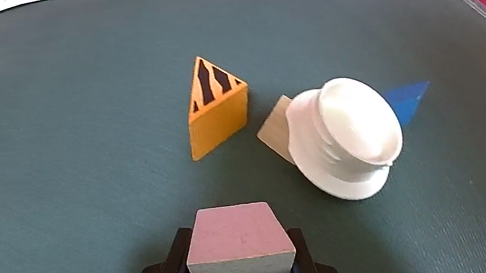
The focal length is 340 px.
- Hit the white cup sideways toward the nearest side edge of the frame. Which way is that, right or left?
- Right.
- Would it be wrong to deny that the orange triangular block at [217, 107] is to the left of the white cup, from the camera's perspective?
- Yes.
